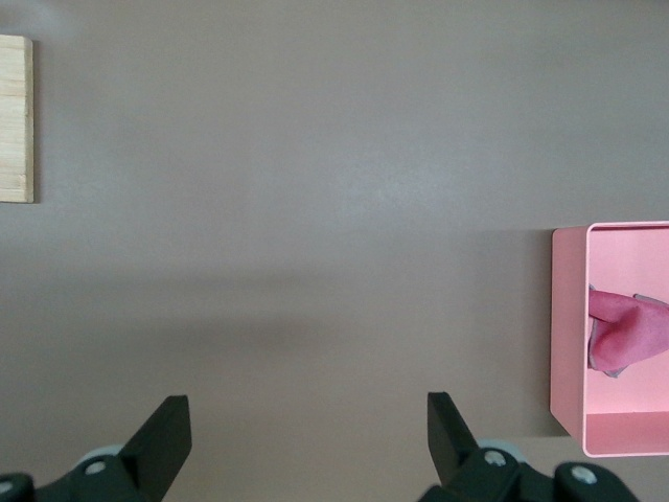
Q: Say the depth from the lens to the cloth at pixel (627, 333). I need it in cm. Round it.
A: 58 centimetres
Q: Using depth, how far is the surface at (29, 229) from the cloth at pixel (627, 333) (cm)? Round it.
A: 91 centimetres
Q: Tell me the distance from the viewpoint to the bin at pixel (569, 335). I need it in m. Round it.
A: 0.58 metres
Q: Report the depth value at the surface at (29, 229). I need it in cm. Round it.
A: 62 centimetres
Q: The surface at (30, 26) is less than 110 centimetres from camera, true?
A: Yes
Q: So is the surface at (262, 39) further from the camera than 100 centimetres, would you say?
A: No
